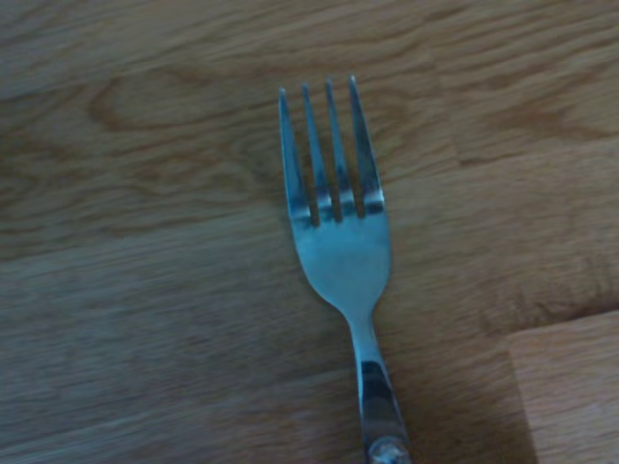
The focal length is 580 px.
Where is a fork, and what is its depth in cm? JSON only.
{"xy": [338, 250], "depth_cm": 16.2}
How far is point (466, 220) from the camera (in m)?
0.166
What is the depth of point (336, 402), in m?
0.157
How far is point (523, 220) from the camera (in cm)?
16.6
